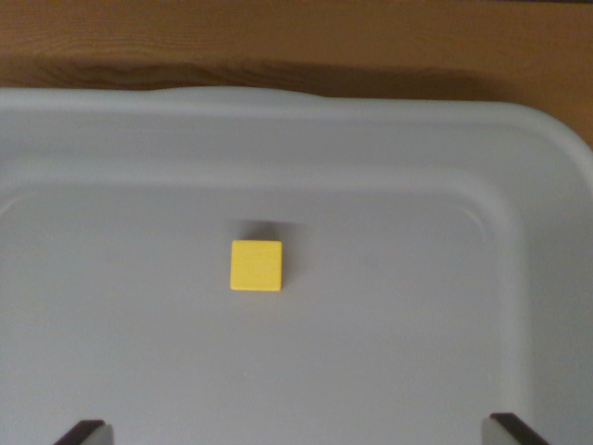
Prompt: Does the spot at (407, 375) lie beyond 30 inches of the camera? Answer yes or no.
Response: no

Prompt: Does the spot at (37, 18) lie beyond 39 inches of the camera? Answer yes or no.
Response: no

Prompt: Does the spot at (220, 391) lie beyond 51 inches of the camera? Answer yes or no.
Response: no

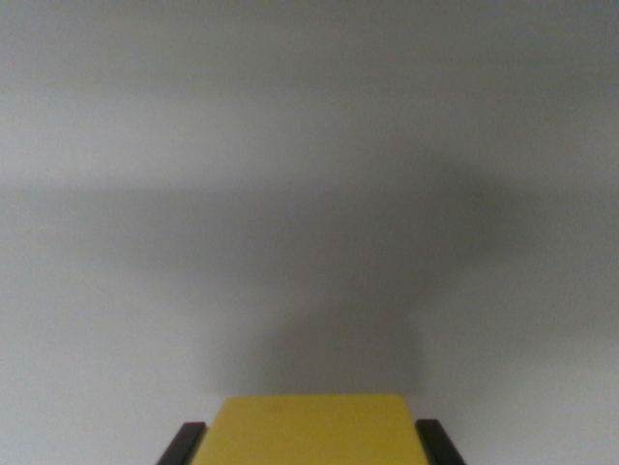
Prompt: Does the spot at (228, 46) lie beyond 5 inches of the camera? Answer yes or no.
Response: yes

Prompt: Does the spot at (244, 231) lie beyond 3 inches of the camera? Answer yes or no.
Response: yes

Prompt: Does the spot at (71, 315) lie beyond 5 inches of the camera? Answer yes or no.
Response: yes

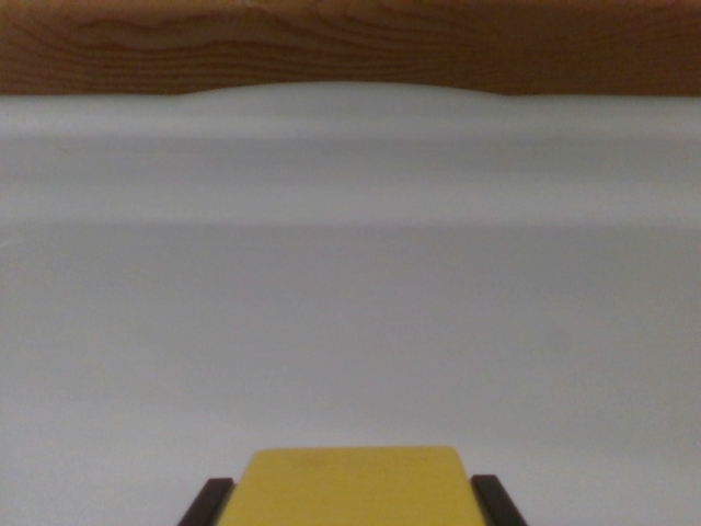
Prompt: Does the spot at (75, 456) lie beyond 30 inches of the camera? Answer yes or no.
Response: no

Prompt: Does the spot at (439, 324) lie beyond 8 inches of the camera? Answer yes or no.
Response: yes

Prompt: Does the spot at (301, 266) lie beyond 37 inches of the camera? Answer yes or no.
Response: no

